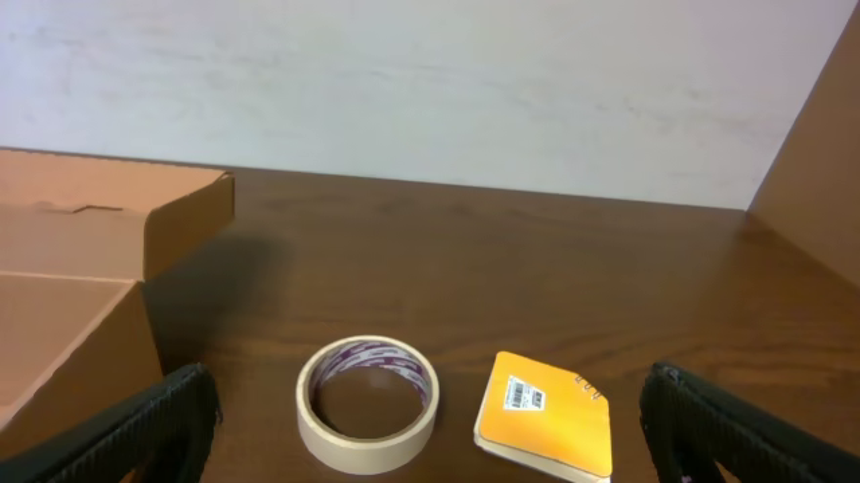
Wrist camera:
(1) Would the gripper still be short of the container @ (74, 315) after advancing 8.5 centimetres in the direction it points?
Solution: Yes.
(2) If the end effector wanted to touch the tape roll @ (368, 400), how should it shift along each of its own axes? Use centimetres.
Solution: Left: 4.0 centimetres, down: 15.1 centimetres and forward: 15.1 centimetres.
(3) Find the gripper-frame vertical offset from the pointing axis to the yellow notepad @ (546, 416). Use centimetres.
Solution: Down: 14.8 centimetres.
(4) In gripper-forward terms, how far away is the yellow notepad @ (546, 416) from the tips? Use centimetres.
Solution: 13.5 centimetres.
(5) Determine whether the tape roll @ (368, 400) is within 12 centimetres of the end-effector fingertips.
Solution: No.
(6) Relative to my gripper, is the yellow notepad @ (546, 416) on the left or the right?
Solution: Right.
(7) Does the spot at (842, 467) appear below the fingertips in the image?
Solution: Yes.
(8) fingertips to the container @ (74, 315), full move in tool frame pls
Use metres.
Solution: Left: 0.189 metres, down: 0.062 metres and forward: 0.120 metres.
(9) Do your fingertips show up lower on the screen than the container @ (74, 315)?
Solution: Yes.
